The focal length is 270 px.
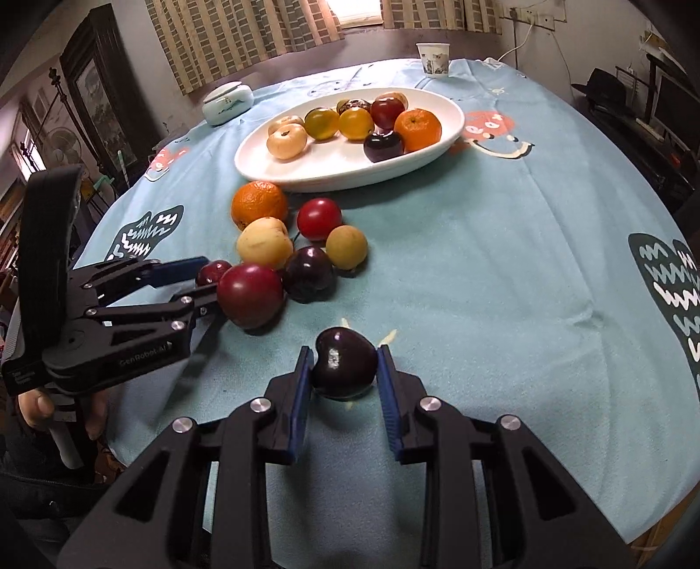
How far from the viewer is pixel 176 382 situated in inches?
5.64

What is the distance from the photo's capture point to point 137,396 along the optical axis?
0.141 metres

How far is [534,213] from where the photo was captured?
0.161 meters

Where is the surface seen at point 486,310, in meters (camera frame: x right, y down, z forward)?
(0.076, 0.013, 0.132)

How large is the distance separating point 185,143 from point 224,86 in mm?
176

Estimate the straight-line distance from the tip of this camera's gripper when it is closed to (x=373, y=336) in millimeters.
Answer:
21

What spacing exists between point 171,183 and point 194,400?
39.4 cm

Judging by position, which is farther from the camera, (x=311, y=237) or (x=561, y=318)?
(x=311, y=237)

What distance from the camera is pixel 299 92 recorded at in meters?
0.508

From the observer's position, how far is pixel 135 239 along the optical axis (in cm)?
28.6

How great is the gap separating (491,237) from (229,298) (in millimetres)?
168

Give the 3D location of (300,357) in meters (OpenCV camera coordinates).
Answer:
(-0.019, 0.030, 0.110)

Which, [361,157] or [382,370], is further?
[361,157]

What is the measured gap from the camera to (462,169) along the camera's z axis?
0.210 metres

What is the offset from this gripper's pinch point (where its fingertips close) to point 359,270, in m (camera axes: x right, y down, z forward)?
(0.007, -0.047, 0.040)

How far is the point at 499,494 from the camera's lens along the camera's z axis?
0.046 meters

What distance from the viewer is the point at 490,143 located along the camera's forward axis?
228 millimetres

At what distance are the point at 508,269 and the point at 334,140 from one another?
0.779 ft

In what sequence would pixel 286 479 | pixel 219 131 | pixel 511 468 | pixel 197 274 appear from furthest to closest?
pixel 219 131
pixel 197 274
pixel 286 479
pixel 511 468

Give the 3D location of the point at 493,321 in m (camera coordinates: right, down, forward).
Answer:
(0.078, 0.019, 0.127)

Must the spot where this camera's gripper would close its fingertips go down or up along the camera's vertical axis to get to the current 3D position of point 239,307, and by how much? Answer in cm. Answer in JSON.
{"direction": "up", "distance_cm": 2.5}

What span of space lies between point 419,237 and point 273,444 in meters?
0.151

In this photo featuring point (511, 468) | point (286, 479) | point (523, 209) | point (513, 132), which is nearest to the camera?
point (511, 468)

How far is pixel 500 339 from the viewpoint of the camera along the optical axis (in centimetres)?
12.0

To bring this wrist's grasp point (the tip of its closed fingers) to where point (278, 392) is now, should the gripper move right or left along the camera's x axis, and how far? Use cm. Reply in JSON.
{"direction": "left", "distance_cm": 2.5}

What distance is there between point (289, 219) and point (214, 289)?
0.287 ft
